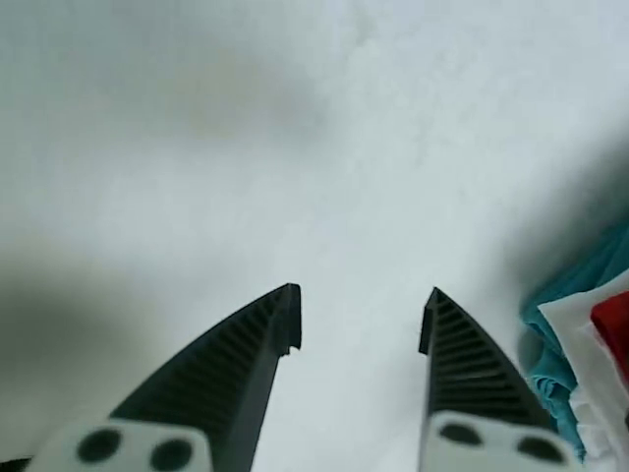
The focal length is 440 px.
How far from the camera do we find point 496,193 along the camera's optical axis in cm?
19.8

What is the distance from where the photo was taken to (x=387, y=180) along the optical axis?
191 millimetres

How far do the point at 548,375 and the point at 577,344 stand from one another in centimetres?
2.9

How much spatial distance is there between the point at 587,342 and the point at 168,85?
0.192 metres

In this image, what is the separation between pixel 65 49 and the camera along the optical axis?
0.167 meters

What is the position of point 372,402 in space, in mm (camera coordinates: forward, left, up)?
(209, -23, -78)

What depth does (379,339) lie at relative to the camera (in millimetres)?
203

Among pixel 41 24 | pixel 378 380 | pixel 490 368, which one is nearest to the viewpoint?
pixel 490 368

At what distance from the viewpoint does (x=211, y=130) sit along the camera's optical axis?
0.587ft

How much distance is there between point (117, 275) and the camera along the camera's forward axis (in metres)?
0.184

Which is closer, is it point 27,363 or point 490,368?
point 490,368

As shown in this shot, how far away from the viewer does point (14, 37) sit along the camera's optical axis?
0.164 metres

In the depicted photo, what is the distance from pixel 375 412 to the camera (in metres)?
0.210

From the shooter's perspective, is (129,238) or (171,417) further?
(129,238)

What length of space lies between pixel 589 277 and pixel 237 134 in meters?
0.166

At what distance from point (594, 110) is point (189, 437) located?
20.9 centimetres

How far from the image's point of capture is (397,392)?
0.685ft

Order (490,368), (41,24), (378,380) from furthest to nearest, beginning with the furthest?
(378,380) → (41,24) → (490,368)

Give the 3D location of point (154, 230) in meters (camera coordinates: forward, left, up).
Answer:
(0.183, 0.070, 0.002)

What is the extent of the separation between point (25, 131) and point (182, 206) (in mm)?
64

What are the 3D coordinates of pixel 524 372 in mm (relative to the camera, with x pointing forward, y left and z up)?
(216, -97, -66)

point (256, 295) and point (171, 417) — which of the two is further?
point (256, 295)

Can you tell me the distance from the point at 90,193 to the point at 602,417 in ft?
0.727
